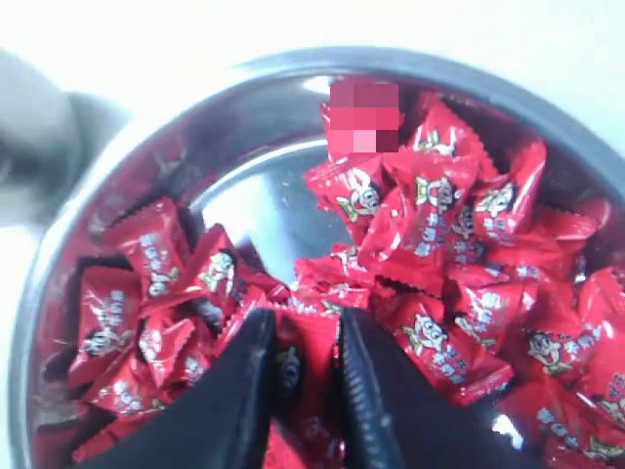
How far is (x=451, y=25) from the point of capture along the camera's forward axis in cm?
18.2

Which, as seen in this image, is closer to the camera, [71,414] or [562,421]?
[562,421]

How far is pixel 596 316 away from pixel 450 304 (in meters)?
0.042

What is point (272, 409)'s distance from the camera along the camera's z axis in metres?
0.074

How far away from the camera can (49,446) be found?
181 mm

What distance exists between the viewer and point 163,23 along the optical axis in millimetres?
213

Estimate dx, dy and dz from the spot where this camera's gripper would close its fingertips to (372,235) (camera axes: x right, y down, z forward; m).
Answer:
(0.021, -0.025, 0.038)

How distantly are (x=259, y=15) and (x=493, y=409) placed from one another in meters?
0.175

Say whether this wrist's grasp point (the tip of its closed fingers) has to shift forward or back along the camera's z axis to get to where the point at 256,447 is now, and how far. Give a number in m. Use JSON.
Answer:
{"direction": "back", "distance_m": 0.057}

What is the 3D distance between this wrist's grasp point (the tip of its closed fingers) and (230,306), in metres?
0.070

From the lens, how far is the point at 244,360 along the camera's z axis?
74 mm

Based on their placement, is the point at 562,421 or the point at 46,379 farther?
the point at 46,379

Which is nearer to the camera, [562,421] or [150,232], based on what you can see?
[562,421]

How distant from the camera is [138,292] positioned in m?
0.193

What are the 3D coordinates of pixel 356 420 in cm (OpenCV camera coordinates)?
(0.7, 3.0, 7.1)

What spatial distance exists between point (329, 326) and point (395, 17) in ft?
0.440

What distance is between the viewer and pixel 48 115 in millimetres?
187

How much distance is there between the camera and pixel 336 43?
0.193m

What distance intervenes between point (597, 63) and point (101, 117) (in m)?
0.201

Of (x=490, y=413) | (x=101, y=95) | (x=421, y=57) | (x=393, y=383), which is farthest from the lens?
(x=101, y=95)

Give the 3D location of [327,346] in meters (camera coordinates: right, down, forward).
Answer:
(0.003, 0.026, 0.094)

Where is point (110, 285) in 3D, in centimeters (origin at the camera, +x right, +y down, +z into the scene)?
(-7.8, 2.8, 18.9)

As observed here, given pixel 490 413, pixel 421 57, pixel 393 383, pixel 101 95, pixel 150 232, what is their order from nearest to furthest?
pixel 393 383 → pixel 421 57 → pixel 490 413 → pixel 150 232 → pixel 101 95

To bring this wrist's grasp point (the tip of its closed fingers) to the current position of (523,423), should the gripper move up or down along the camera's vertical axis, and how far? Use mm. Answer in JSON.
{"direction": "down", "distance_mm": 36}

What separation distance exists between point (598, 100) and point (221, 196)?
14.3cm

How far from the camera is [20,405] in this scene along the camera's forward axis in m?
0.176

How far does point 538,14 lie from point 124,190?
0.164 metres
